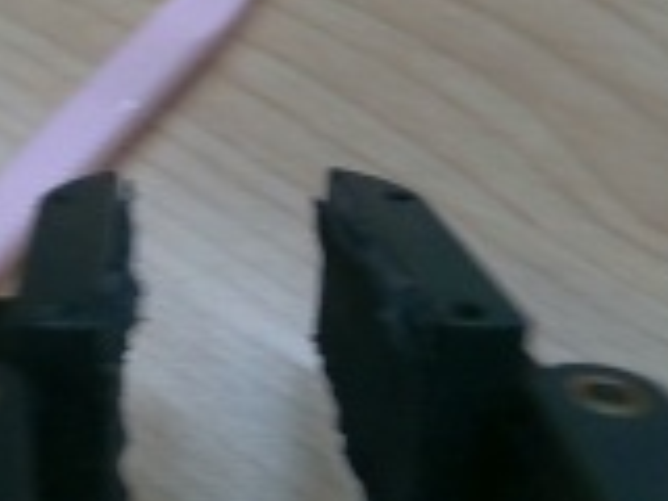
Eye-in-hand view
> Report the depth value at the toothbrush at x=139, y=89.
1: 30.5 cm
2: 15.5 cm
2
> Which object lies further away from the lens, the surface at x=64, y=432 or the surface at x=60, y=139?
1: the surface at x=60, y=139
2: the surface at x=64, y=432
1
> The surface at x=398, y=252 or the surface at x=127, y=18: which one is nearer the camera?
1: the surface at x=398, y=252
2: the surface at x=127, y=18
1
> Camera distance of the surface at x=148, y=285?
1: 26.4 cm
2: 14.0 cm
2
> How far off is the surface at x=206, y=427 from whoever took this picture?
1: 13.2 cm
2: 7.8 cm
3: 22.2 cm
4: 37.3 cm
1
